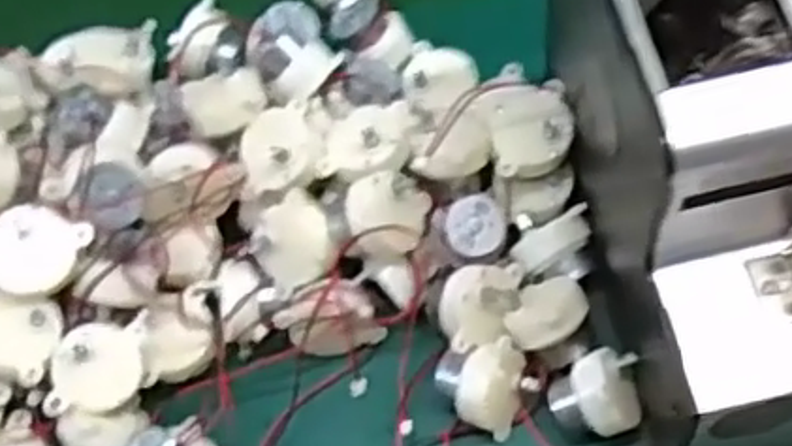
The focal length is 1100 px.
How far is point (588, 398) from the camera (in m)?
0.41
